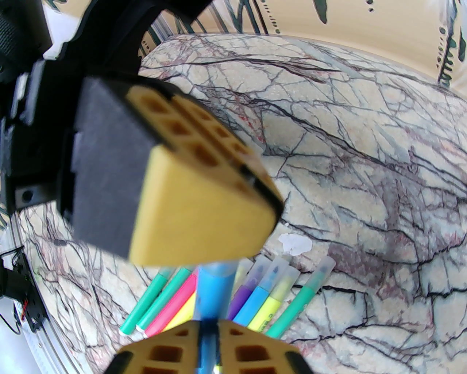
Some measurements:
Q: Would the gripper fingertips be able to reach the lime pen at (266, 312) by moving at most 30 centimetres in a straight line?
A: Yes.
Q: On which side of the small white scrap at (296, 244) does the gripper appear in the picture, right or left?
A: Left.
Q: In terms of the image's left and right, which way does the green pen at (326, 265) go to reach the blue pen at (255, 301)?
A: Left.
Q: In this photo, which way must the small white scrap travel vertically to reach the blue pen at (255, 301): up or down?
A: Down.
